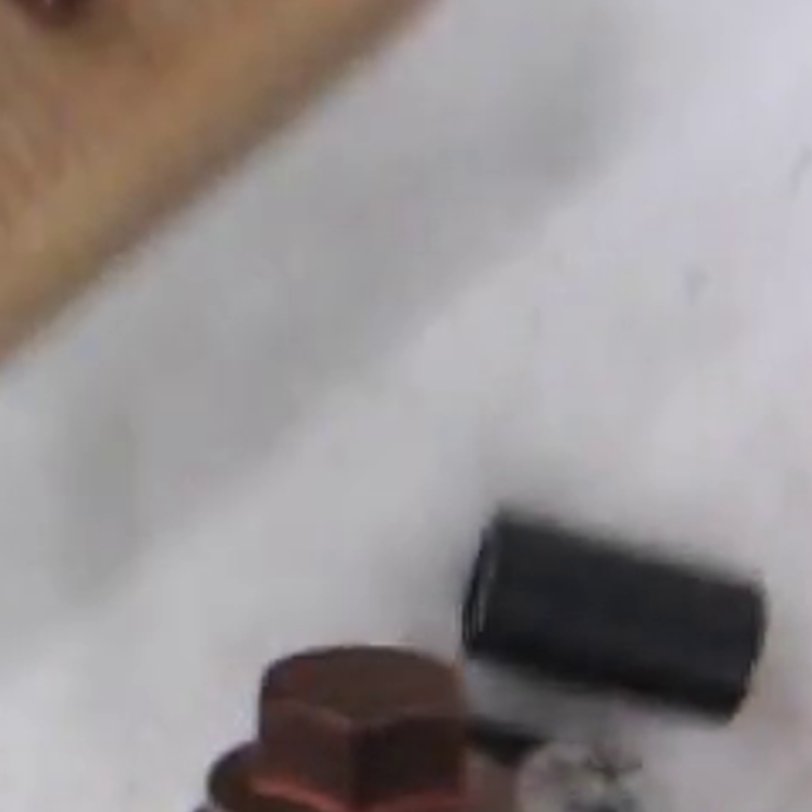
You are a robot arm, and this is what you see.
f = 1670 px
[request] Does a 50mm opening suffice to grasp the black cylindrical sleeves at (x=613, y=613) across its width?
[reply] Yes
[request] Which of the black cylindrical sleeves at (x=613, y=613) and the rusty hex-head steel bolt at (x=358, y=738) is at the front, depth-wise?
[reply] That's the rusty hex-head steel bolt.
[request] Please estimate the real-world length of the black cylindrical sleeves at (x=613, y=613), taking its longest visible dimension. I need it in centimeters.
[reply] Probably 3.9cm.
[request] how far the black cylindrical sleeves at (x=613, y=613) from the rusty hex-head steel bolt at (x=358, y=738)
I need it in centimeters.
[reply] Approximately 12.6cm.
